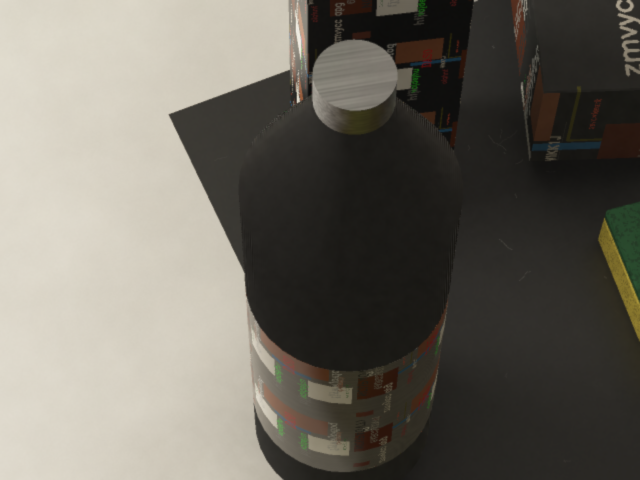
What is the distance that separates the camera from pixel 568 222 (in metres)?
0.964

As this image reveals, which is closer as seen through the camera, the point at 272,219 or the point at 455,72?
the point at 272,219

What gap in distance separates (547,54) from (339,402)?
0.250 meters

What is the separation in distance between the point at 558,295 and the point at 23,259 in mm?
282

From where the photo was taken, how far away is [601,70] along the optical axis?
36.52 inches

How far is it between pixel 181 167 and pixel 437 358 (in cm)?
23.4

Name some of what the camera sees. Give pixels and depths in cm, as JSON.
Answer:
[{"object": "bottle", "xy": [347, 272], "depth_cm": 68.0}]

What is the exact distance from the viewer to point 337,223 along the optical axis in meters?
0.668

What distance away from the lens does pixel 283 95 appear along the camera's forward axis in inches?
39.43

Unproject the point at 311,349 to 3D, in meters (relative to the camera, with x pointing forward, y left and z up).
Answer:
(0.739, 0.003, -0.045)

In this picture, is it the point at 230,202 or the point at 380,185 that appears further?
the point at 230,202

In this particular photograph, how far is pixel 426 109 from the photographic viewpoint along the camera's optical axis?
87.8 cm

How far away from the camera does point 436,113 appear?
0.882 meters

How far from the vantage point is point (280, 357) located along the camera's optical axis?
0.764m

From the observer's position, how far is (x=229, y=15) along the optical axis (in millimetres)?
1028

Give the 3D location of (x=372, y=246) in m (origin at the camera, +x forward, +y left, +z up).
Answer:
(0.674, -0.020, -0.002)

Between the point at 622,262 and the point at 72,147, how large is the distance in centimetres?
30.3
